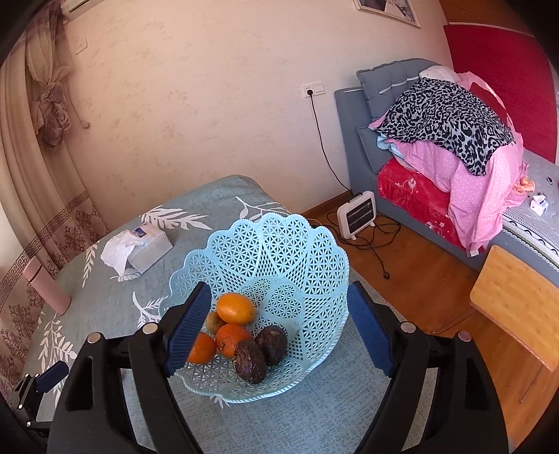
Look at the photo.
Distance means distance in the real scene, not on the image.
- distance from the spot at pixel (x=95, y=264) to the spot at pixel (x=353, y=66)? No need to be exact.
- 74 inches
- please estimate depth for the spot at pixel (x=331, y=237)
No need to be exact.
- 8 inches
- Can you tell if the spot at pixel (x=95, y=264) is closer to the camera than the spot at pixel (x=353, y=66)? Reply YES or NO.
- YES
